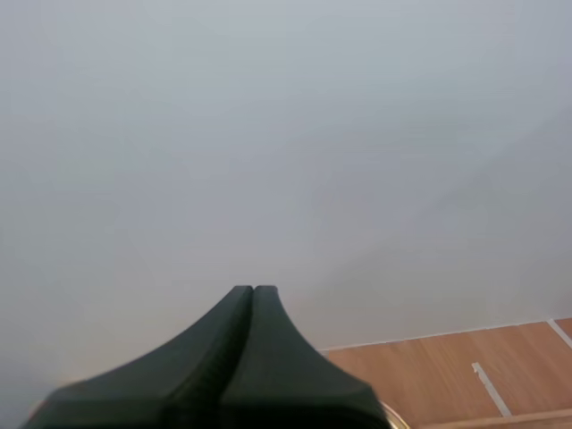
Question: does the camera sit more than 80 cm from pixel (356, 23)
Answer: No

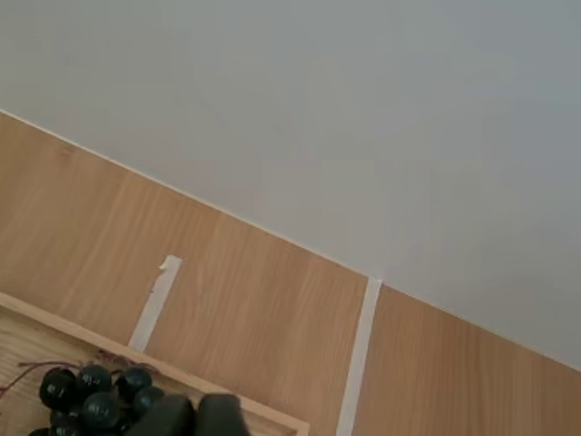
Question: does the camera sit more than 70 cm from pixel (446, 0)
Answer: No

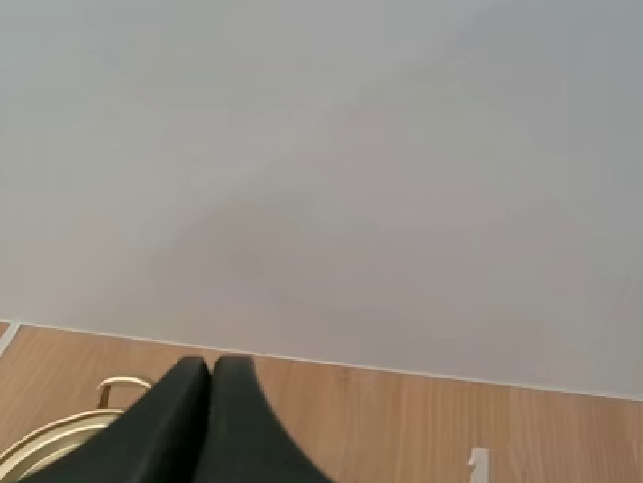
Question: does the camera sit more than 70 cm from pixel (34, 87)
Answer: No

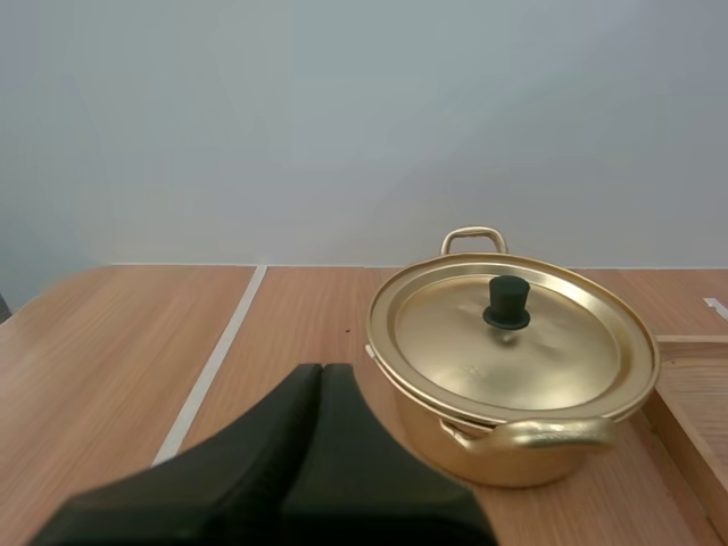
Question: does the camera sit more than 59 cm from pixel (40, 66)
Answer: No

